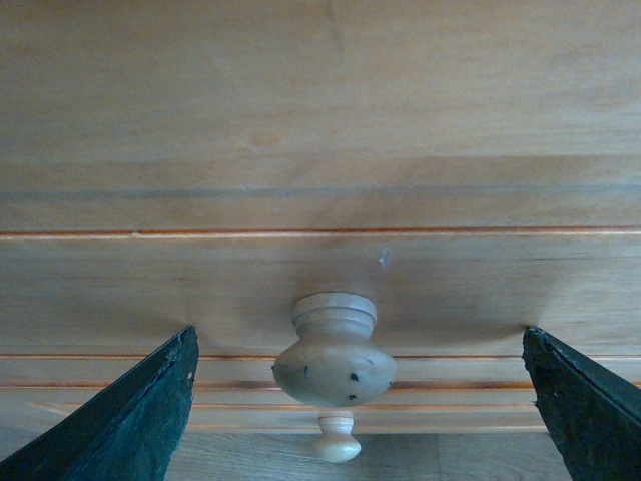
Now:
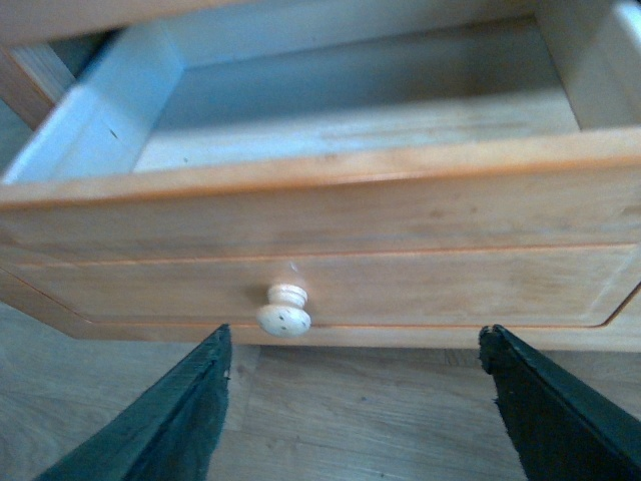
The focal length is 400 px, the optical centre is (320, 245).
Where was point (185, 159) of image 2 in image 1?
out of view
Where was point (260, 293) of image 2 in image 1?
moved
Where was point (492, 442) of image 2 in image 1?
out of view
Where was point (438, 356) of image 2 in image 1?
out of view
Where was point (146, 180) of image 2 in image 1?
out of view
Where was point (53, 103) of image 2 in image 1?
out of view
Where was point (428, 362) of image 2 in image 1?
out of view
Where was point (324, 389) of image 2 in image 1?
out of view
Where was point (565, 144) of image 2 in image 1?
out of view
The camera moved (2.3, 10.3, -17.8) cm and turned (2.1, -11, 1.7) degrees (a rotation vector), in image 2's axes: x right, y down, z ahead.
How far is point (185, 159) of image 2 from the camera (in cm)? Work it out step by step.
Match in image 1: out of view, so can't triangulate
Depth ≈ 31.8 cm
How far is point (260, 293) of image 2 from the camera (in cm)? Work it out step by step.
Match in image 1: it moved, so can't triangulate
Depth ≈ 19.0 cm
